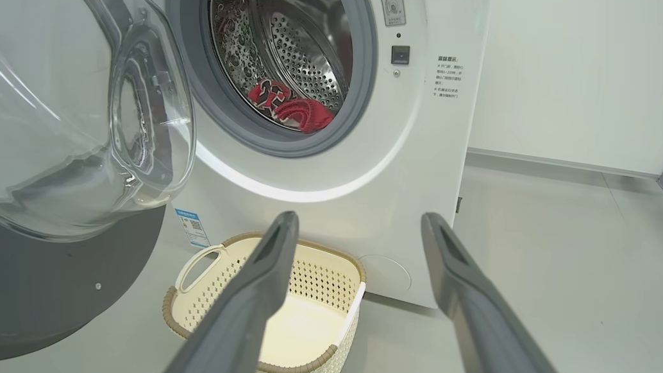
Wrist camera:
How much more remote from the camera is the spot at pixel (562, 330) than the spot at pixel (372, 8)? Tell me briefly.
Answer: 18.1cm, approximately.
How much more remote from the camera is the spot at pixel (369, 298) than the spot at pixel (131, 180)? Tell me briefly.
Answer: 33.5cm, approximately.
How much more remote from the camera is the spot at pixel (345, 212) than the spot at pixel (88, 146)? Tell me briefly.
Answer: 25.9cm, approximately.
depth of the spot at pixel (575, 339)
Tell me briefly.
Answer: About 51.5cm from the camera.
